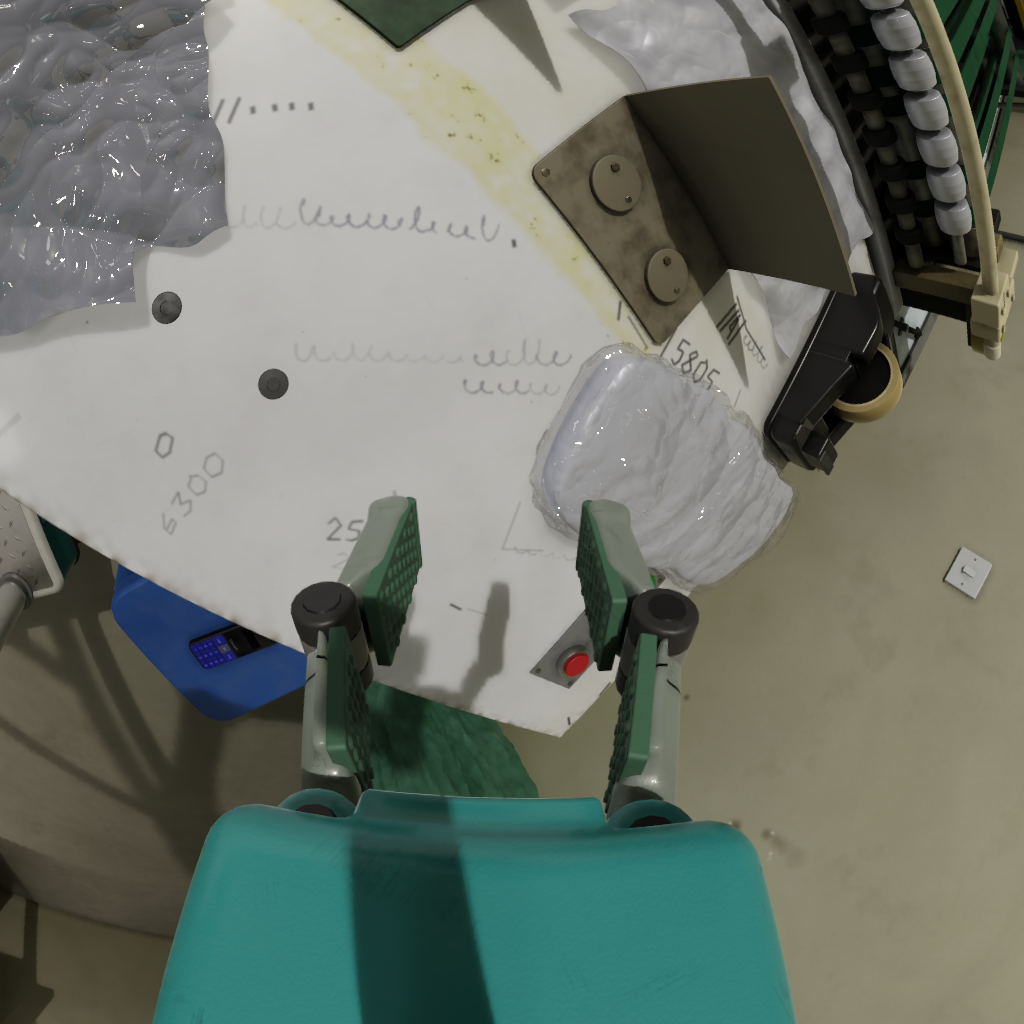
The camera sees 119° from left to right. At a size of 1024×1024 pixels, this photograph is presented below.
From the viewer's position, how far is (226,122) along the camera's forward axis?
137 millimetres

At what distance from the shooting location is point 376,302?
0.669ft

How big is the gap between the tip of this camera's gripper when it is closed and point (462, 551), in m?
0.150

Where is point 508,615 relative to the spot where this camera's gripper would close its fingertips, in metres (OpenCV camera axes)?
(0.002, 0.055, 0.185)

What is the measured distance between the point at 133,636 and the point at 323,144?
2.028 feet

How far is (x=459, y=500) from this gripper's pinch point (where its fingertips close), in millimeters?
136

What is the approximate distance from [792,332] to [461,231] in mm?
264

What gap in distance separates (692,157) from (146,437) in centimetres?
31.1

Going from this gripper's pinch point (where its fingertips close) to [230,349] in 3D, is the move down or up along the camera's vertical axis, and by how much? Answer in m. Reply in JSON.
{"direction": "up", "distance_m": 0.084}

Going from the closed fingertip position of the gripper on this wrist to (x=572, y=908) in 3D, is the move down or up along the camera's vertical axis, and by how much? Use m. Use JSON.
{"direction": "down", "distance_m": 0.028}

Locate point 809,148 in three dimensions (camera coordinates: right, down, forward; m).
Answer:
(0.221, -0.271, 0.250)

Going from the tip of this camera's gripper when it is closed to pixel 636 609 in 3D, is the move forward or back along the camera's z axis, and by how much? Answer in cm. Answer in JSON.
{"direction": "back", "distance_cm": 3.6}

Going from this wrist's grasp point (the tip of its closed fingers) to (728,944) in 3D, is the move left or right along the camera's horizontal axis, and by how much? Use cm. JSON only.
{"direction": "right", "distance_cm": 2.6}

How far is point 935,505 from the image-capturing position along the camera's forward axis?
2.727 ft

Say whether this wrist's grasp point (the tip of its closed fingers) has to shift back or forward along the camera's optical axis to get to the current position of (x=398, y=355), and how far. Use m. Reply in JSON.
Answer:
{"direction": "forward", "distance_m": 0.084}

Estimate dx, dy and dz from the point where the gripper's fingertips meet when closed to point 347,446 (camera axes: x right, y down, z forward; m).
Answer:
(-0.075, -0.045, 0.092)

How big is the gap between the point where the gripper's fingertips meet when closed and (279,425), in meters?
0.137

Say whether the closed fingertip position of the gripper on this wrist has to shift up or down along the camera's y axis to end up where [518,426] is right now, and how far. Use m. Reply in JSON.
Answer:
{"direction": "up", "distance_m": 0.059}

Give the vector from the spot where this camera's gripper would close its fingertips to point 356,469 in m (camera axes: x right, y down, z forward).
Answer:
(-0.073, -0.034, 0.099)

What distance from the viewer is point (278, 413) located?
0.206 metres
